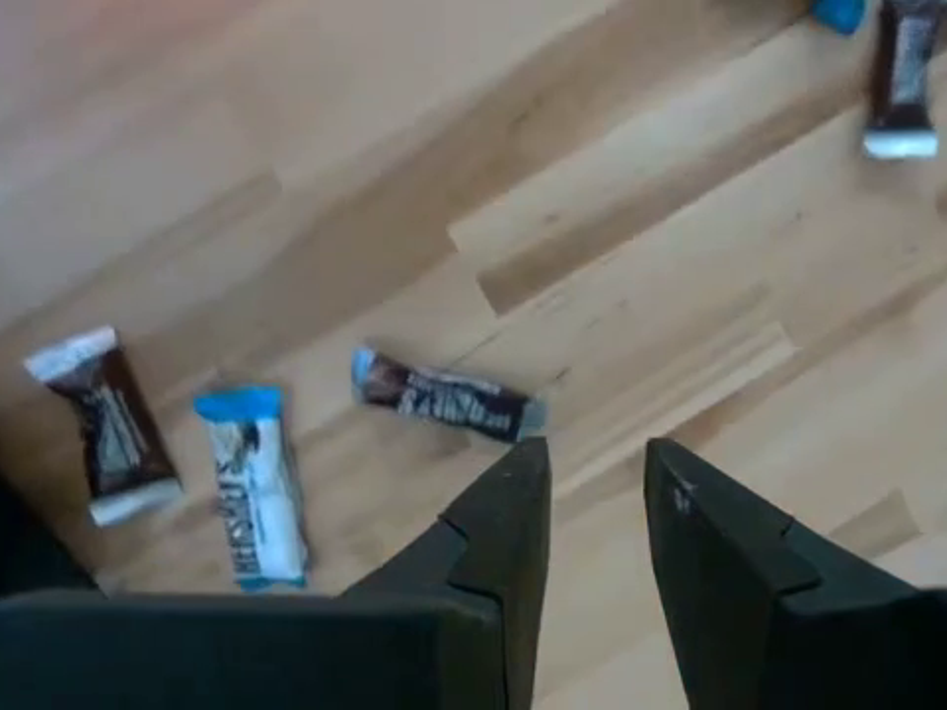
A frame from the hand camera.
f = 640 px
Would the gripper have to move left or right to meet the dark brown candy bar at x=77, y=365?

Left.

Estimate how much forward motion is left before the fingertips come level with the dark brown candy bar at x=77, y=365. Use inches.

5.3 in.

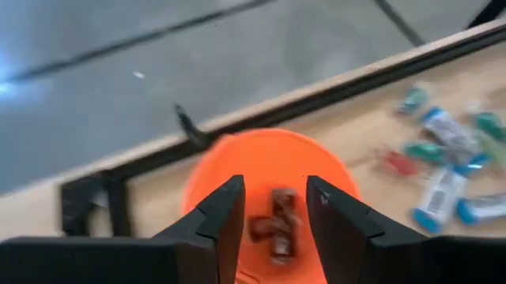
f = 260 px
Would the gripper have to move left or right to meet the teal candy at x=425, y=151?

Right.

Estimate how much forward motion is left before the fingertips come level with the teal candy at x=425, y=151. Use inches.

8.2 in.

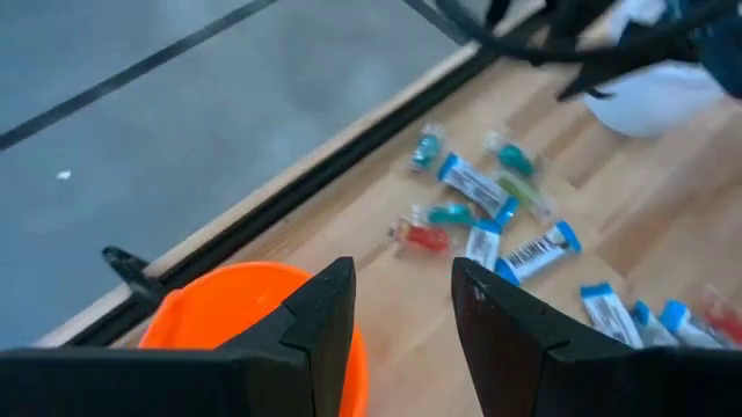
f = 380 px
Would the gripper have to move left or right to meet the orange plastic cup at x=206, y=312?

Left.

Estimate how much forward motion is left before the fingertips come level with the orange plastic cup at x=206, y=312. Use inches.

5.1 in.

